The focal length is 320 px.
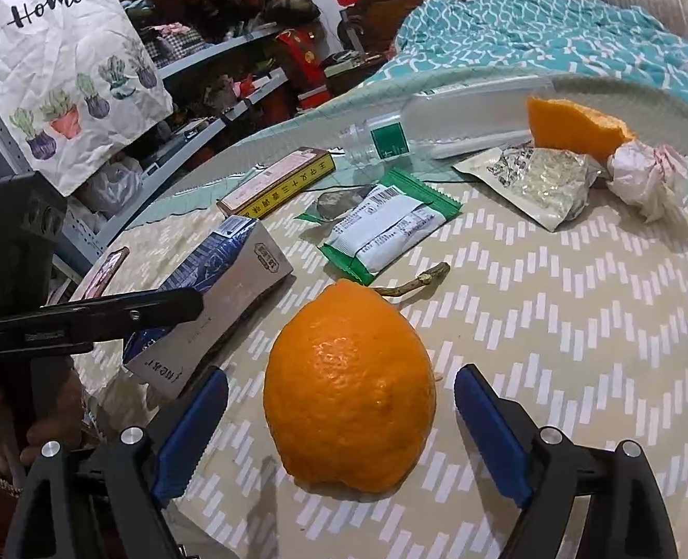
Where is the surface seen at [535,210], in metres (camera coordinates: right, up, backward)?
(0.120, 0.044, -0.172)

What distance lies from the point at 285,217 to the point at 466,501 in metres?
0.260

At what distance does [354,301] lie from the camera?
5.01 inches

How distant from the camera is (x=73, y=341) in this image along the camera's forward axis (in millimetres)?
100

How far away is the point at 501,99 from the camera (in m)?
0.214

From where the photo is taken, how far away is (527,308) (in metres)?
0.136

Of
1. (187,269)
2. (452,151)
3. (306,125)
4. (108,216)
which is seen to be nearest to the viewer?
(187,269)

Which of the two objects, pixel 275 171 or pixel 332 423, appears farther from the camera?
pixel 275 171

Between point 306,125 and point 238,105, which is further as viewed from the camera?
point 238,105

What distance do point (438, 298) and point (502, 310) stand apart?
35 millimetres

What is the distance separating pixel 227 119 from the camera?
4.317 feet

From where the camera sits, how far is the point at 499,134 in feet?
0.770

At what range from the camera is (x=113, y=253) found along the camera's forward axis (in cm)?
46.2

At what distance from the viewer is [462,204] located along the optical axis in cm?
20.7

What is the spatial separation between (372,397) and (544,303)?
3.89 inches

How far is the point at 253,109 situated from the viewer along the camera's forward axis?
1523mm

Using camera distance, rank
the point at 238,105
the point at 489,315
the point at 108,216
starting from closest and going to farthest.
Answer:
the point at 489,315 → the point at 108,216 → the point at 238,105

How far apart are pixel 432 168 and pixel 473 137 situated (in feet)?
0.159

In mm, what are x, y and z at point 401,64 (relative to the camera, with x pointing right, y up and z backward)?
(164, 616, -755)

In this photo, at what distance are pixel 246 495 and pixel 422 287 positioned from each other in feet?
0.460

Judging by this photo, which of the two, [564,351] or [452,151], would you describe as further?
[452,151]

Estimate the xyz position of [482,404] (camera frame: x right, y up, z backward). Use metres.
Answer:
(0.043, -0.039, -0.088)

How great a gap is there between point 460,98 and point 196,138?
4.159ft
